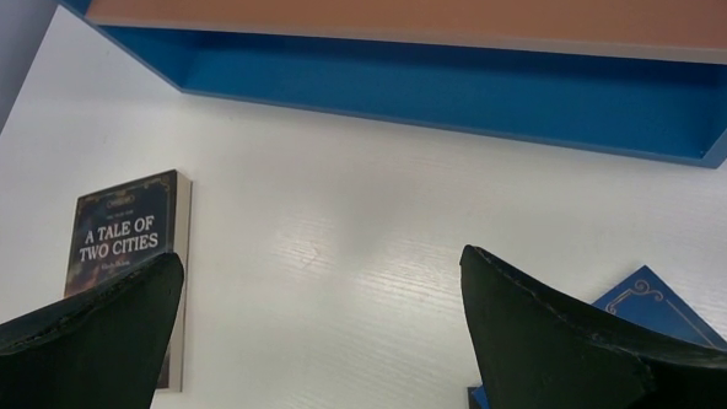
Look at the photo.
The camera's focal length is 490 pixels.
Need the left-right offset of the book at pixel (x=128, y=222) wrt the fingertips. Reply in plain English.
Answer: 207 millimetres to the left, approximately.
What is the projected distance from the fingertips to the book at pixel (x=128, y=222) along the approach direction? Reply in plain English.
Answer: It's 219 millimetres.
